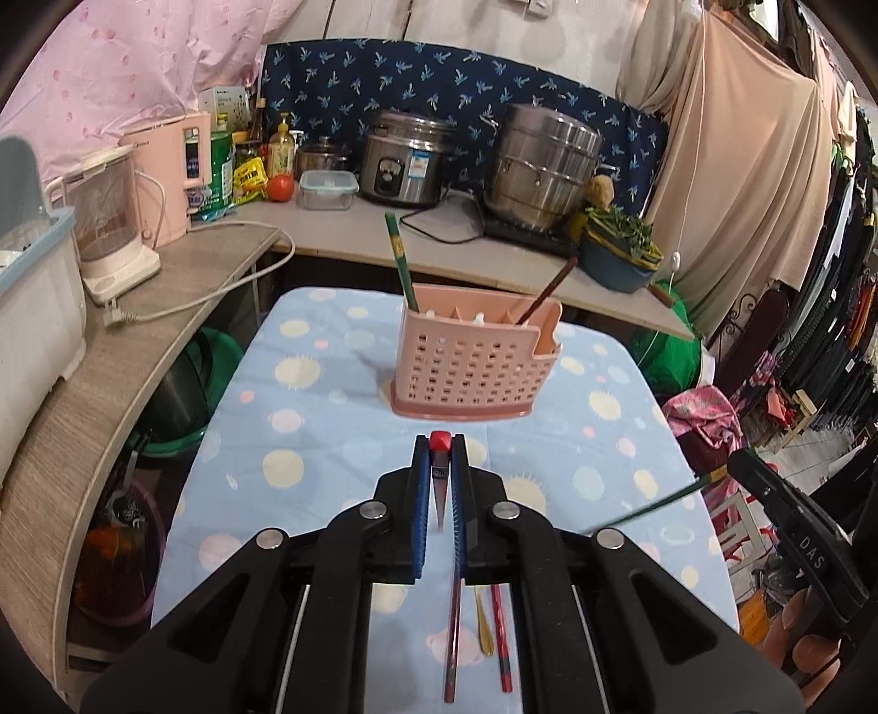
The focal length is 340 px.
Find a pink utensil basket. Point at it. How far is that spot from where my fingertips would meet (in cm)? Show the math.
Where the fingertips would meet: pixel (439, 444), depth ≈ 13.1 cm
Pink utensil basket: pixel (475, 366), depth ≈ 36.0 cm
Ahead = object depth - fingertip depth = 36.0 - 13.1 = 22.9 cm
Right of the fingertips ≈ 3.8 cm
Down from the fingertips ≈ -2.4 cm
Straight-line distance = sqrt(ahead^2 + right^2 + down^2) = sqrt(22.9^2 + 3.8^2 + (-2.4)^2) = 23.3 cm
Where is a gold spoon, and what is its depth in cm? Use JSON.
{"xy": [483, 626], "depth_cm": 23.1}
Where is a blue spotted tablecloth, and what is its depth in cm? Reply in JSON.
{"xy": [308, 434], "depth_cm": 35.2}
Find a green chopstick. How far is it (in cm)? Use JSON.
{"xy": [401, 262], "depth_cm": 27.3}
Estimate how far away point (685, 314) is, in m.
0.989
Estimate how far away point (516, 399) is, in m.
0.418
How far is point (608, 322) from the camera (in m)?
0.851
